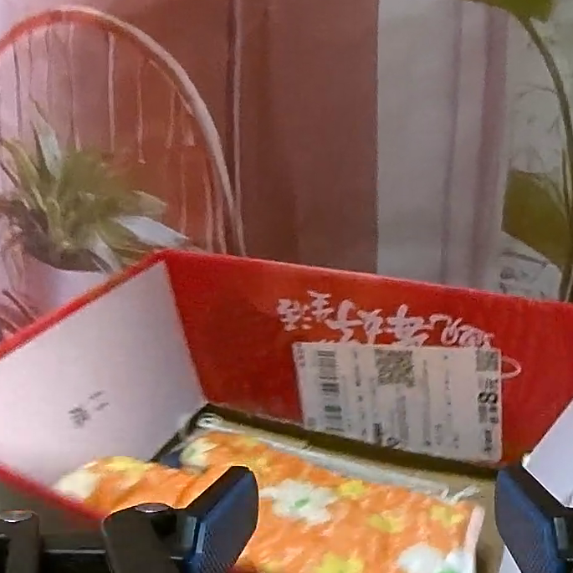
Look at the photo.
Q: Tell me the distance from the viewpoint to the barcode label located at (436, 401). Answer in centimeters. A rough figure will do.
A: Its depth is about 39 cm.
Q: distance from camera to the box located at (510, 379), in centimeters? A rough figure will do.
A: Around 37 cm.
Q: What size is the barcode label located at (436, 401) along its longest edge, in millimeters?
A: Looks like 135 mm.
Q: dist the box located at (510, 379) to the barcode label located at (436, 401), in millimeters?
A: Around 50 mm, point to point.
